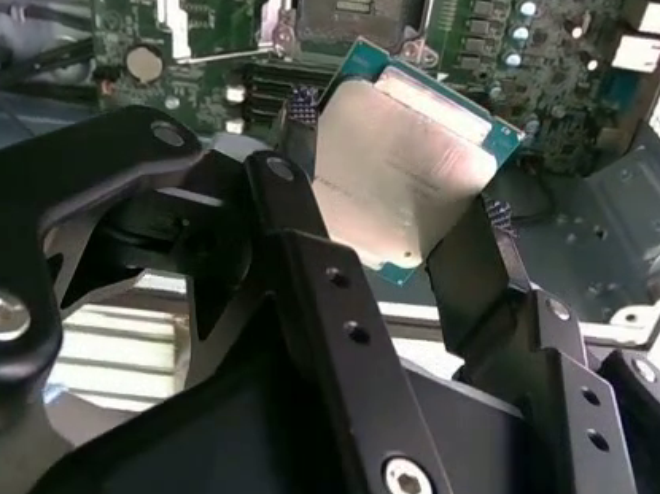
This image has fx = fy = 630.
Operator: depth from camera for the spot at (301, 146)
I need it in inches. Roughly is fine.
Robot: 5 in
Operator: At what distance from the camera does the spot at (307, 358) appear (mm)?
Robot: 75 mm
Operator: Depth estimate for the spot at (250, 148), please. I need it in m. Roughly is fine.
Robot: 0.12 m
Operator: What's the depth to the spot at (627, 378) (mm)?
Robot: 109 mm
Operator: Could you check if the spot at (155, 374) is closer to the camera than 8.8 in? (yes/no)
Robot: No
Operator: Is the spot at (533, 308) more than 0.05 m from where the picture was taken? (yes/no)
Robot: Yes
